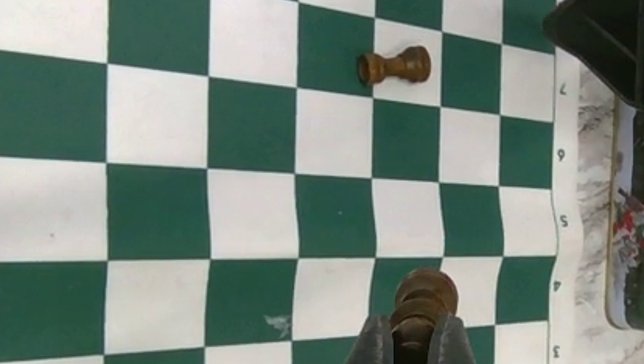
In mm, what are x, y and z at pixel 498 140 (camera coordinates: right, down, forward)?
(92, -22, 344)

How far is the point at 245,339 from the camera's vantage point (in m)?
0.287

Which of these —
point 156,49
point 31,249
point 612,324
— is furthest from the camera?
point 612,324

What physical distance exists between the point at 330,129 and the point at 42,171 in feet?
0.372

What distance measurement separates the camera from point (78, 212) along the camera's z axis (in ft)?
0.876

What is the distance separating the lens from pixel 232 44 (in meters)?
0.293

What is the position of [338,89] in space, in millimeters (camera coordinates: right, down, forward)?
(9, -41, 311)

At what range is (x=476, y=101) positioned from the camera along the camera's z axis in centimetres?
34.0

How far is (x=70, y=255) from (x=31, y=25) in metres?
0.083

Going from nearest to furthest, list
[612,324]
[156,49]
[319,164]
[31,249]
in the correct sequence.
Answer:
1. [31,249]
2. [156,49]
3. [319,164]
4. [612,324]

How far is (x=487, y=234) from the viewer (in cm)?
33.9

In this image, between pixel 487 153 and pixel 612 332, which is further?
pixel 612 332

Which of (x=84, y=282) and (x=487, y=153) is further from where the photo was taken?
(x=487, y=153)

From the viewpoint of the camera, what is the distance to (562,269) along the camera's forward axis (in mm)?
358

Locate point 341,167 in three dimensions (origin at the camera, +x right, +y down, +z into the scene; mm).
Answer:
(10, -6, 309)

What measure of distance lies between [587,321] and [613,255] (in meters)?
0.042

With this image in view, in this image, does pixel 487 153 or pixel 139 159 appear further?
pixel 487 153

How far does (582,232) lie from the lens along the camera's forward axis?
364mm

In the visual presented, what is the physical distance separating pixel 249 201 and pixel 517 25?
0.172m

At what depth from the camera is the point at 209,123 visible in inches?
11.34

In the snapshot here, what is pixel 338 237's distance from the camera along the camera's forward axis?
0.306 m

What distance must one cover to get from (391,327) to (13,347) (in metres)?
0.173
